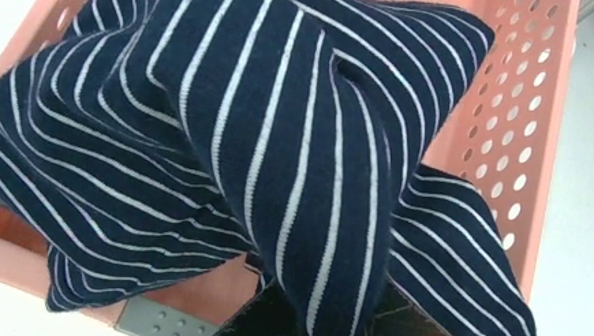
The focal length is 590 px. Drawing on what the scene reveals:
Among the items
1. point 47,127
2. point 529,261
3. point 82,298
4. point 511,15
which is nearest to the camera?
point 47,127

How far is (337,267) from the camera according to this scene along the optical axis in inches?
3.68

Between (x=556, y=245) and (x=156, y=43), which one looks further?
(x=556, y=245)

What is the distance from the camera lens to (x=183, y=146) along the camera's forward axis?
117 millimetres

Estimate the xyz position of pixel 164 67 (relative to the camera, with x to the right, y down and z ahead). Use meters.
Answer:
(-0.022, -0.017, 0.102)

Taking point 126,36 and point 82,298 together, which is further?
point 82,298

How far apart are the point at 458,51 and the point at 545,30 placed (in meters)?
0.203

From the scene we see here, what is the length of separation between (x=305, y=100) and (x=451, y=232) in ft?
0.200

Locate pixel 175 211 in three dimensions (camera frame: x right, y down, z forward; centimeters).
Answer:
(-2.7, 1.0, 13.4)

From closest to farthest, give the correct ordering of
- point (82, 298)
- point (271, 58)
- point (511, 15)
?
point (271, 58) → point (82, 298) → point (511, 15)

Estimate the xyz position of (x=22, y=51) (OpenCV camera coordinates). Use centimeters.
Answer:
(-8.6, -3.7, 19.2)

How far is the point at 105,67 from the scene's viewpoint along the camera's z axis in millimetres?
115

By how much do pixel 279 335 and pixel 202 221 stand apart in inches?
2.25

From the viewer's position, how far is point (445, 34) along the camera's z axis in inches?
5.18

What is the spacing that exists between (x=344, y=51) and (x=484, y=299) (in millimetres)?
71

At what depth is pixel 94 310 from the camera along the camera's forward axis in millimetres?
186

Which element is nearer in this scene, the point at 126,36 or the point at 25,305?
the point at 126,36

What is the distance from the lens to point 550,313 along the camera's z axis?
337mm

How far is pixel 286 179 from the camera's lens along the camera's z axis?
0.096m

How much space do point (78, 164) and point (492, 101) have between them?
248 millimetres

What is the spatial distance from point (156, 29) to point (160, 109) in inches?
0.57

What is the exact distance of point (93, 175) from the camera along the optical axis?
131 mm

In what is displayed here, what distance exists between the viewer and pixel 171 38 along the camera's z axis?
0.341 feet
